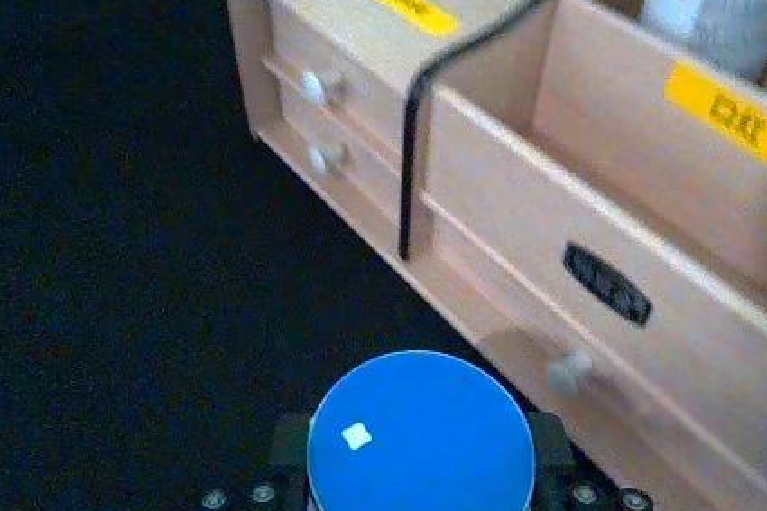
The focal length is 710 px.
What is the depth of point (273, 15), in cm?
29.5
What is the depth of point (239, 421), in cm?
24.6
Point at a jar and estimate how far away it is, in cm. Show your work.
Position in the image: (419, 459)
Endpoints: (308, 476), (535, 466)
Size in pixels = √((535 − 308)² + (476 − 466)²) = 227 px
Real size ≈ 4.7 cm
Depth = focal length × real size / size in pixels = 710 × 4.7 / 227 = 14.7 cm
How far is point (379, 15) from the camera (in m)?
0.270
